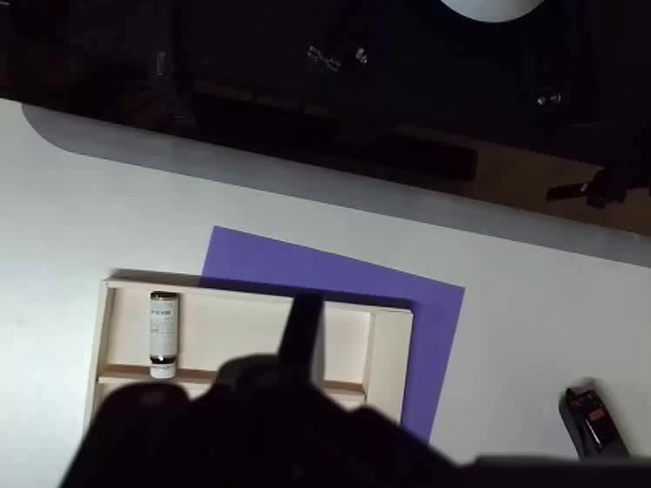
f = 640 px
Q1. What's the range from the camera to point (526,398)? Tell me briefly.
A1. 656 mm from the camera.

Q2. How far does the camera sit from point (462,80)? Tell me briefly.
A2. Point (462,80) sits about 769 mm away.

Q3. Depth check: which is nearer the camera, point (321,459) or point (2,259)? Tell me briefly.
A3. Point (321,459) is nearer the lens.

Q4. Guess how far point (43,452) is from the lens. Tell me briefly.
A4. 606 mm, roughly.

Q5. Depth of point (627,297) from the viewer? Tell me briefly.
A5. The depth is 665 mm.

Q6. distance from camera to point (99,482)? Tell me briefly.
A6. Point (99,482) sits about 90 mm away.

